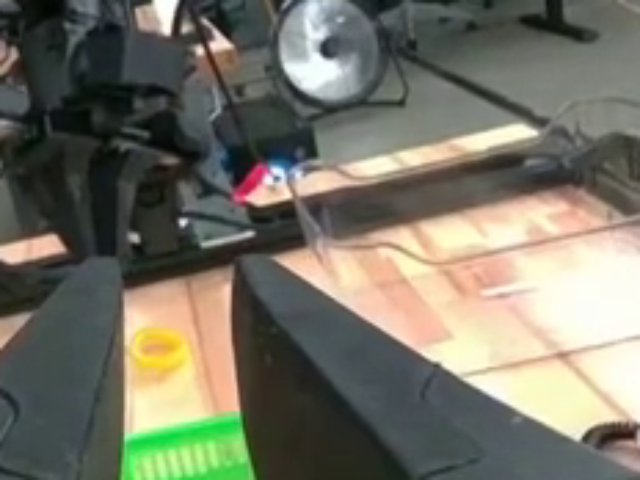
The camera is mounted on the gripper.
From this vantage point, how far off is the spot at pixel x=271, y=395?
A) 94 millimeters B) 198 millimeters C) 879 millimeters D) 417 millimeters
A
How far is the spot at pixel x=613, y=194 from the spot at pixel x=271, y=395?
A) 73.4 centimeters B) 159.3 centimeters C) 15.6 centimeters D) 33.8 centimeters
A
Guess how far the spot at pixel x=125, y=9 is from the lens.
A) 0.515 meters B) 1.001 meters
A
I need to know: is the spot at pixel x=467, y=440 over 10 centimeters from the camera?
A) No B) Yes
A
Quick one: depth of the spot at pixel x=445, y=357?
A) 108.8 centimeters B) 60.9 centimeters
B
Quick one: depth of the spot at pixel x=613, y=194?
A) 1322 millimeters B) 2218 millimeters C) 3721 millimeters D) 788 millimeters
D
